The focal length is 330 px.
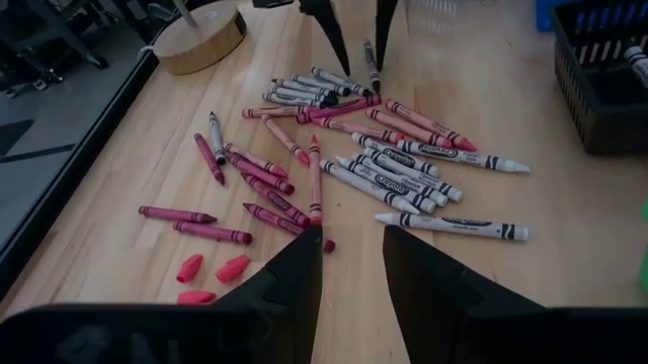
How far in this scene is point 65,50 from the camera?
2947 mm

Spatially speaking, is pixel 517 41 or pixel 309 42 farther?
pixel 309 42

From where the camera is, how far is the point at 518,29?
0.998ft

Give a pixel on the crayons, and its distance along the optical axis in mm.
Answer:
(406, 161), 245 mm

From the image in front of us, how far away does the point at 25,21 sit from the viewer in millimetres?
2721

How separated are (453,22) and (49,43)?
3.776 meters

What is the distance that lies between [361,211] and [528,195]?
0.108 m

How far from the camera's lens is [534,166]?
219mm

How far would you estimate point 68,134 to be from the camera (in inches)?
89.60

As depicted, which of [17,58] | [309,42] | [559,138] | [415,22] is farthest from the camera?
[17,58]

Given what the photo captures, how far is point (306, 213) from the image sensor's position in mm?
253

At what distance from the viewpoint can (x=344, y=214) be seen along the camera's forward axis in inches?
9.53

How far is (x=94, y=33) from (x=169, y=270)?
3942 millimetres

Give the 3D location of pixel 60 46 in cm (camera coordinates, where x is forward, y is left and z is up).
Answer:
(291.0, 238.4, 124.6)

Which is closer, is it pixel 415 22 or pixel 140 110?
pixel 415 22

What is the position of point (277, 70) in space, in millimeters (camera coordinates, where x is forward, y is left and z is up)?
(395, 58, 138)

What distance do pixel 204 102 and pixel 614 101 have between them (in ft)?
1.298

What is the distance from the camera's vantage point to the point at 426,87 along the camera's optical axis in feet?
0.970
